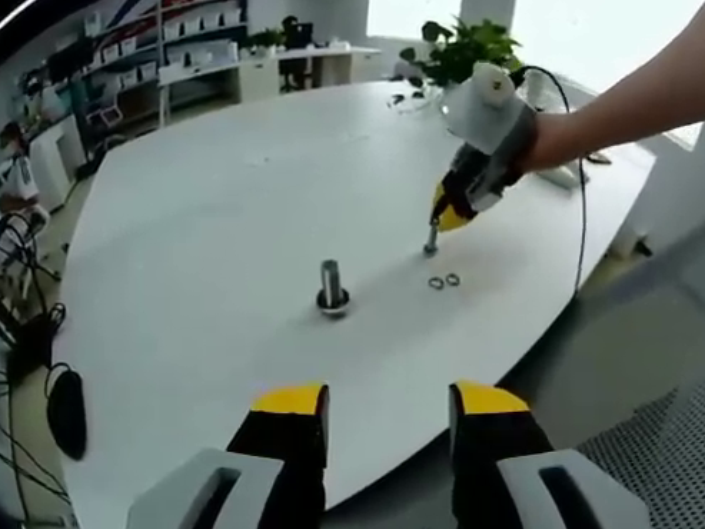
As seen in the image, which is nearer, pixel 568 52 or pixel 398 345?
pixel 398 345

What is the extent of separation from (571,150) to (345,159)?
0.47 meters

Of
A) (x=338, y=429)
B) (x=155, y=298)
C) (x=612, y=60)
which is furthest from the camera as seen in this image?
(x=612, y=60)

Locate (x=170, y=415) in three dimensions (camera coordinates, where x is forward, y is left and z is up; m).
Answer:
(0.243, 0.191, -0.155)

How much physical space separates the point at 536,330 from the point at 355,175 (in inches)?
16.41

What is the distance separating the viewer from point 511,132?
0.23 metres

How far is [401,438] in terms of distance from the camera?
0.24 meters

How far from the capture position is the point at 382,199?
503 mm

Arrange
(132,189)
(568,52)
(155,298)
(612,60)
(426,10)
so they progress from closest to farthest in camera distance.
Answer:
(155,298) → (132,189) → (612,60) → (568,52) → (426,10)

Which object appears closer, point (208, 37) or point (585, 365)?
point (585, 365)

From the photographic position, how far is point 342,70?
2.96 metres

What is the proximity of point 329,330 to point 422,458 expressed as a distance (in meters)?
0.16

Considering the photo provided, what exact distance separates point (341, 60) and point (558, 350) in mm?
3583

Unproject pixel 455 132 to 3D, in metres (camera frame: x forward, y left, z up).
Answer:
(0.246, -0.092, 0.121)

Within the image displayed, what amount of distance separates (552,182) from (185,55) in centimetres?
545.4

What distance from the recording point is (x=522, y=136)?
0.767ft

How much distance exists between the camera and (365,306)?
0.35m

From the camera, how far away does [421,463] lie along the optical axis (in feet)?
0.73

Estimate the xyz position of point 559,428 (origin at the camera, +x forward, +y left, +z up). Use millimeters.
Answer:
(218, -201, -170)

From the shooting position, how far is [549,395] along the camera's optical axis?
0.814 ft

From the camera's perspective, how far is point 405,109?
2.953 feet

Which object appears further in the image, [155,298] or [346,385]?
[155,298]

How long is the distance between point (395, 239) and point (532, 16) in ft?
9.10
